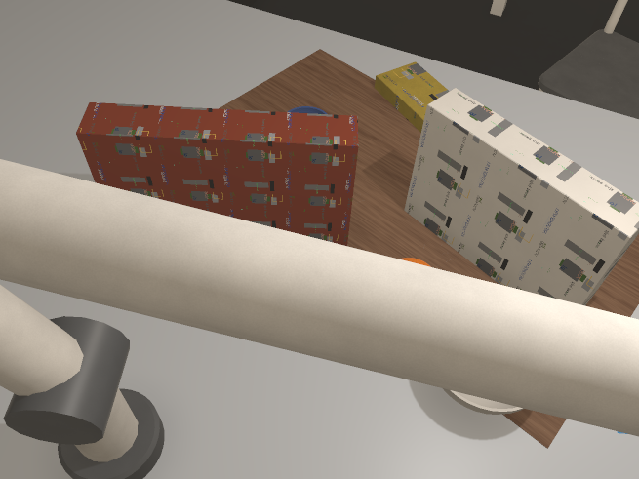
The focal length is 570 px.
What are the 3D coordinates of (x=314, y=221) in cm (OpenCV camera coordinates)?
(-0.6, -2.2, 73.3)

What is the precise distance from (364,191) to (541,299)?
58.0cm

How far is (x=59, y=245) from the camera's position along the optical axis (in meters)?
0.26

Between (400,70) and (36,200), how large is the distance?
2.686ft

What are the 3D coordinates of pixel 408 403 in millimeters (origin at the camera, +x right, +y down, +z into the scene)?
(100, 184, 642)

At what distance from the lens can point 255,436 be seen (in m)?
0.61

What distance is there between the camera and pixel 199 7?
1.14 meters

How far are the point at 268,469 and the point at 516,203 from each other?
1.298ft

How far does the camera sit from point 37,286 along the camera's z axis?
27.6 centimetres

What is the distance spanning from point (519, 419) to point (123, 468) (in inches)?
16.41

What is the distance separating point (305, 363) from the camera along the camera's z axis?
670 mm

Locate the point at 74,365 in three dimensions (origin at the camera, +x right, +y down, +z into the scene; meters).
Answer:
(-0.189, 0.097, 0.454)

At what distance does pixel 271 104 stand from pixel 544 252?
0.52 meters

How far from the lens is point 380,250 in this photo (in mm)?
775

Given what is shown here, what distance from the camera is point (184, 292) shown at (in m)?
0.26

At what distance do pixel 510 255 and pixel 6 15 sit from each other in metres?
1.00

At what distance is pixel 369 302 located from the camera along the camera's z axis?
256 millimetres

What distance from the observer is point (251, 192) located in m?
0.69
